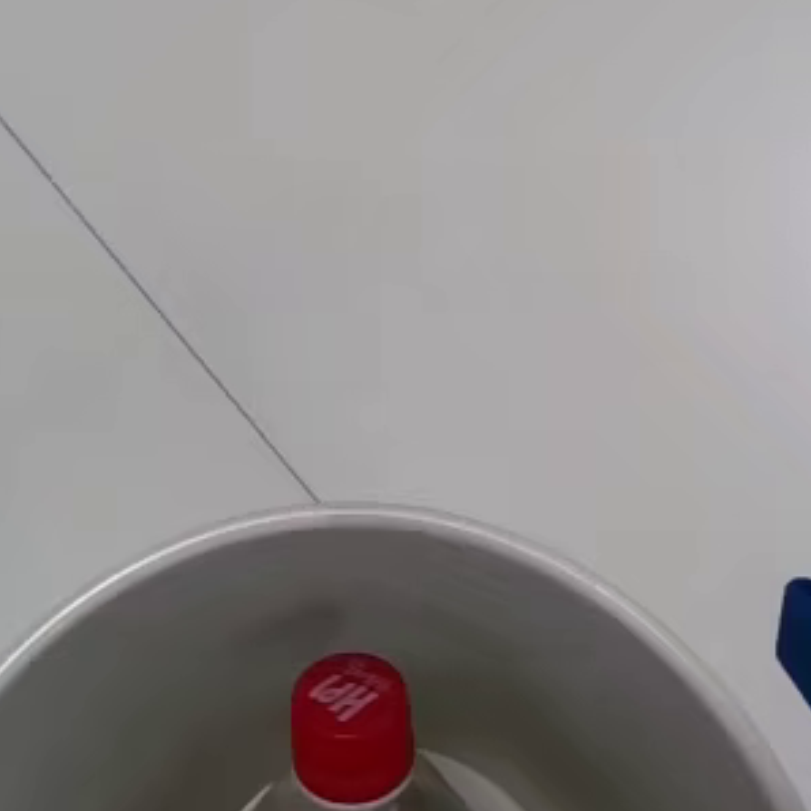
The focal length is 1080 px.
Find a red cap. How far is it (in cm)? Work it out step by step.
Position in the image: (349, 727)
Edge pixels: (352, 654), (352, 801)
Size in the image = 801 - 654 = 147 px
Real size ≈ 3.5 cm
Distance = focal length × real size / size in the image = 1080 × 3.5 / 147 = 25.7 cm
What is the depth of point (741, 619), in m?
0.460
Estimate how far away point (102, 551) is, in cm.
49.0
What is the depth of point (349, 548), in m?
0.266
